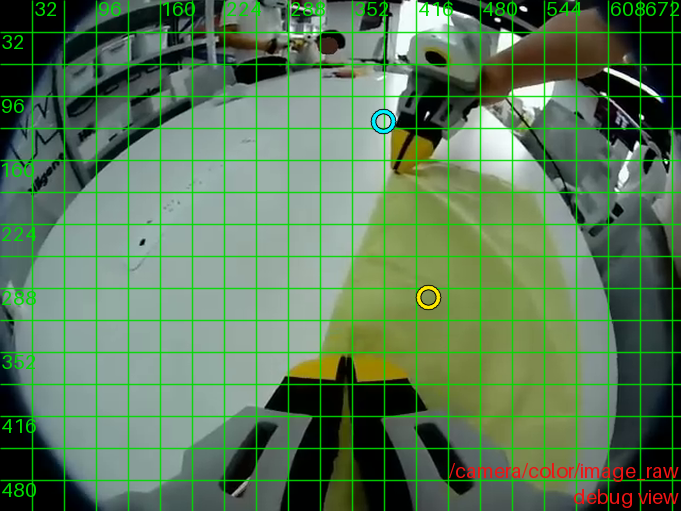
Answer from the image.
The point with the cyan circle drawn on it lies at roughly 37cm from the camera.
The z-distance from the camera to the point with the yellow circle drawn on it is 15cm.
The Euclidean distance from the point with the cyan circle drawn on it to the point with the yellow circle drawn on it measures 36cm.
